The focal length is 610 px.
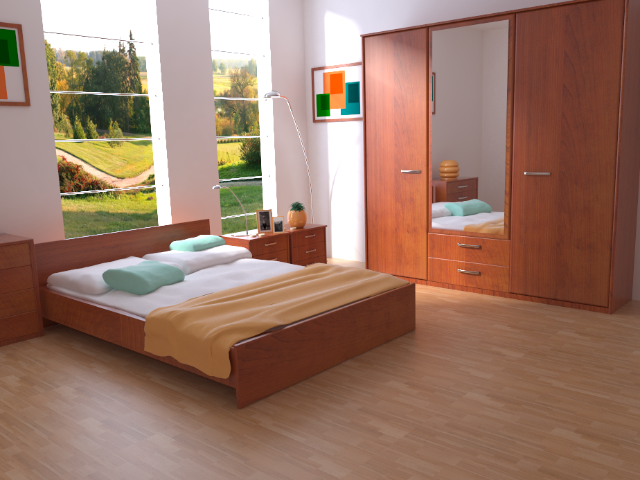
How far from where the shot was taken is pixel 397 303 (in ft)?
11.8

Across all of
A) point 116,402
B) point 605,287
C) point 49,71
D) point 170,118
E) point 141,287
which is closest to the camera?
point 116,402

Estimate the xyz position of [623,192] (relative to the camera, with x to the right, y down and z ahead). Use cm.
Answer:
(195, -30, 392)

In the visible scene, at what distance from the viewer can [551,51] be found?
13.1 ft

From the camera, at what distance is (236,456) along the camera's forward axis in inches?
91.7

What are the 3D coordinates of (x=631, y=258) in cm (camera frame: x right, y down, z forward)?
(215, 12, 419)

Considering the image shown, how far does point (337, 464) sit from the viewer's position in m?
2.25

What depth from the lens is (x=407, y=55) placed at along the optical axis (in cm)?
471

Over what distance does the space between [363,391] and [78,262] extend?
2.33 metres

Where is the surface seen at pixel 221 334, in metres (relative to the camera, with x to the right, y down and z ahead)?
(-0.45, 0.43, 2.80)

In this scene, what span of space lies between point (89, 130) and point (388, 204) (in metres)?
3.51

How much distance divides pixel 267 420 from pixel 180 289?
1296mm

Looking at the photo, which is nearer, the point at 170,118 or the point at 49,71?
the point at 170,118

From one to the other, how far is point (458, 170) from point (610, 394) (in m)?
2.19

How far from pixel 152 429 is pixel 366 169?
10.2ft

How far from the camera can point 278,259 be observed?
5.00 meters

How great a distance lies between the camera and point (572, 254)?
4.08 meters

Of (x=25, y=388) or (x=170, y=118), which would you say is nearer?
(x=25, y=388)

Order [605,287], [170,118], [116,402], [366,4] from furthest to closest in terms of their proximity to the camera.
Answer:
[366,4], [170,118], [605,287], [116,402]

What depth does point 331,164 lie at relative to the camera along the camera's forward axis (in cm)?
597

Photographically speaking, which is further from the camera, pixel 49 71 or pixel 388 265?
pixel 49 71

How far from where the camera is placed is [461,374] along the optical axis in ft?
10.0

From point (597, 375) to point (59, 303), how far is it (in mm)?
3072
